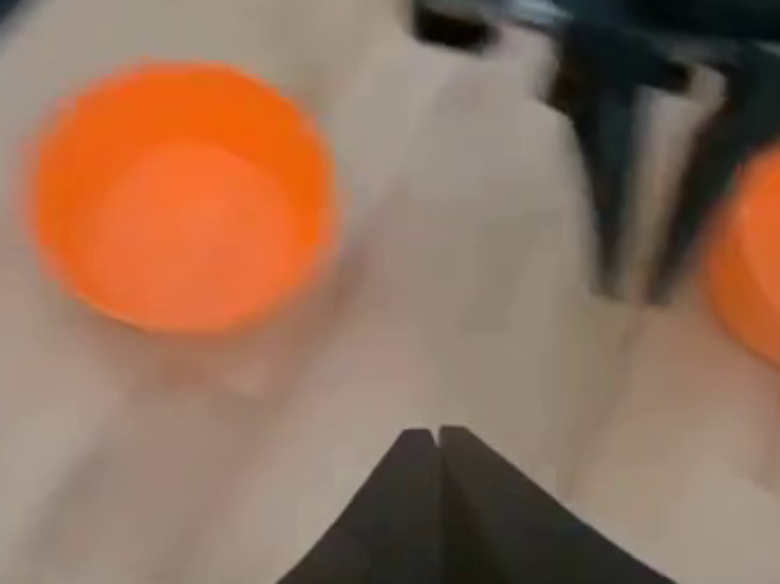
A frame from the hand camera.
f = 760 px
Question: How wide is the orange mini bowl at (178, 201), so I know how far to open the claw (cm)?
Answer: 11.8 cm

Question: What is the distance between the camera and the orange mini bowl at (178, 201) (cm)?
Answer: 32.9 cm

